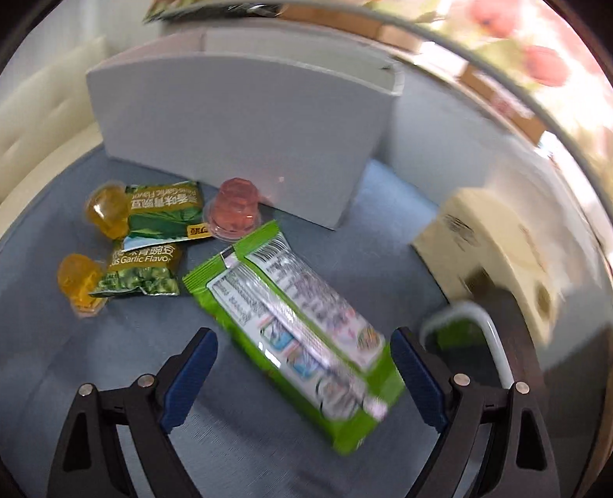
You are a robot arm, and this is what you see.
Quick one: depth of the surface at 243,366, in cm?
Somewhere near 13 cm.
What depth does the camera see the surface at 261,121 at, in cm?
The surface at 261,121 sits about 14 cm away.
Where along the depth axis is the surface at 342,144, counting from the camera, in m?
Looks like 0.14 m.
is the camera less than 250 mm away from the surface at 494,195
yep
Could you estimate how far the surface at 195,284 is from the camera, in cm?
About 14 cm.
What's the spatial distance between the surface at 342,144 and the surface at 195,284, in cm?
Best guess: 13 cm.
